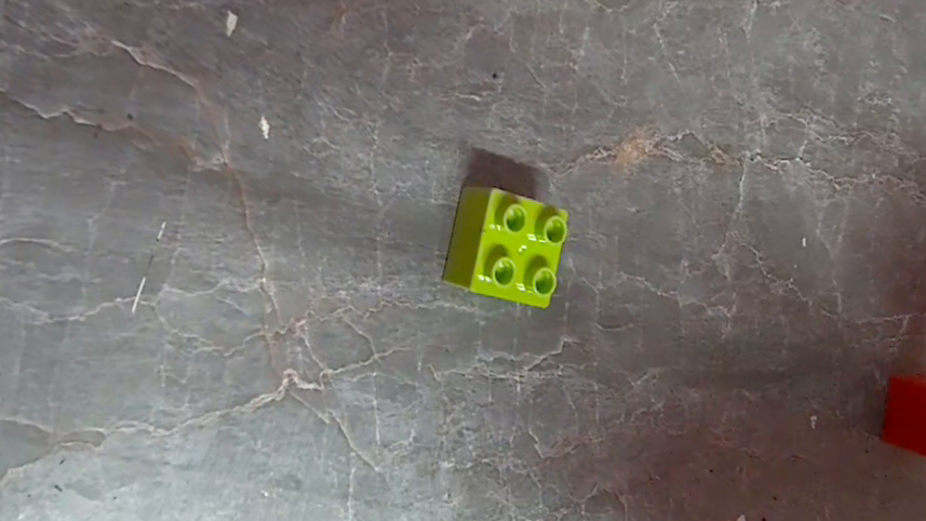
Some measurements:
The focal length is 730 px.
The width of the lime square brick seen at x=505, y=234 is 3.6 cm.
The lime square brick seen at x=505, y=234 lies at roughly 23.1 cm from the camera.
